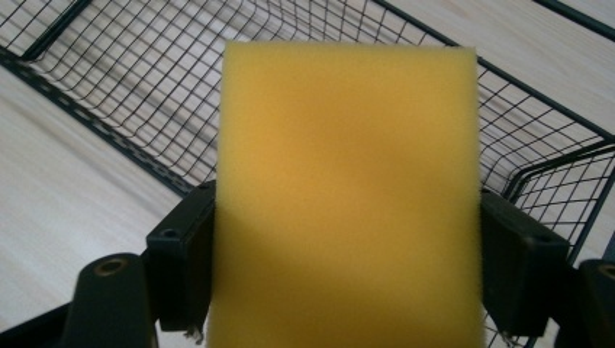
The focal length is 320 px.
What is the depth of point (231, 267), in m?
0.077
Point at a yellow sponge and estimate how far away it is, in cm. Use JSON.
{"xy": [347, 196], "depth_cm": 7.7}
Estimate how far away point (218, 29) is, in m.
0.256
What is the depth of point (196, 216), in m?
0.073
